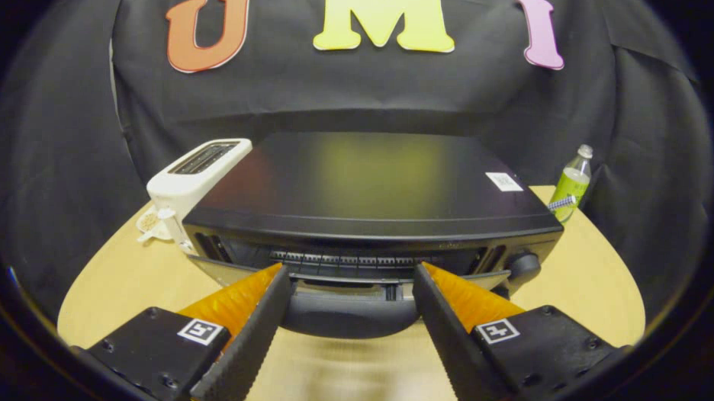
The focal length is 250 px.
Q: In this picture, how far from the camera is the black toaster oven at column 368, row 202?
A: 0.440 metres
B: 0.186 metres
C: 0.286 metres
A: B
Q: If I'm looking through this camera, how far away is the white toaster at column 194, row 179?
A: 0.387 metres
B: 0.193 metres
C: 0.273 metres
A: C
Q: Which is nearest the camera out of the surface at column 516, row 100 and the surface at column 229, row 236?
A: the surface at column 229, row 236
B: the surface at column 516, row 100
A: A
